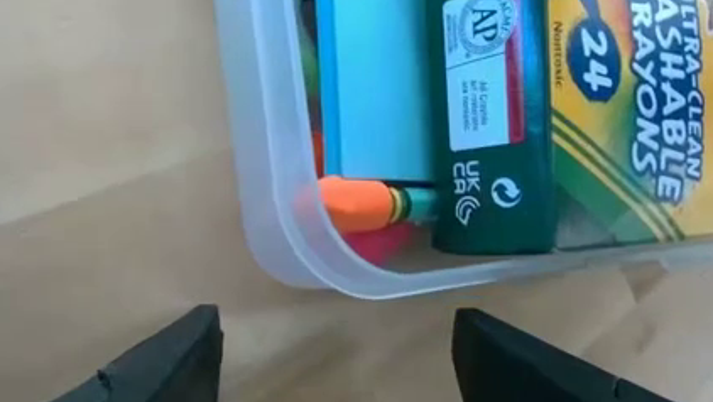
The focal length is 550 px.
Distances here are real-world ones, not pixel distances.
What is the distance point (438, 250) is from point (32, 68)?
0.10 m

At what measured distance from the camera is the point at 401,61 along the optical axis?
0.13m

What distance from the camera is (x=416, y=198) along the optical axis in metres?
0.13

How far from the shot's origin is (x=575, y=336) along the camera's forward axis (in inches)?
6.57

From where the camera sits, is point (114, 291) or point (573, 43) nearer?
point (114, 291)

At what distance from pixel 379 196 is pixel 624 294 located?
11.0cm

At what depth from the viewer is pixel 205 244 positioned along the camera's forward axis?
0.11 meters

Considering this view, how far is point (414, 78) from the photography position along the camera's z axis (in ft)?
0.44

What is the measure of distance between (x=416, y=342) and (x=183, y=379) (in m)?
0.07

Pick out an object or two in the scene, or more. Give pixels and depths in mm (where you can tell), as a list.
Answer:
- yellow-green crayon pack (668, 83)
- box (259, 184)
- orange pencil (355, 200): 115 mm

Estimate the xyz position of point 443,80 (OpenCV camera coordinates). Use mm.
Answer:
(20, -28, 132)

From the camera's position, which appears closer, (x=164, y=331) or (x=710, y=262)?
(x=164, y=331)

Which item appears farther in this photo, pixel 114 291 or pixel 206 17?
pixel 206 17

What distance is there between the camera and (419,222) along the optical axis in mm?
130

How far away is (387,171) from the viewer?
12.3 cm

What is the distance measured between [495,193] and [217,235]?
6.1cm

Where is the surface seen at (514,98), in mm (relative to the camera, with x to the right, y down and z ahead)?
(33, -21, 121)

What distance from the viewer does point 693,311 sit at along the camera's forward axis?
0.674 ft
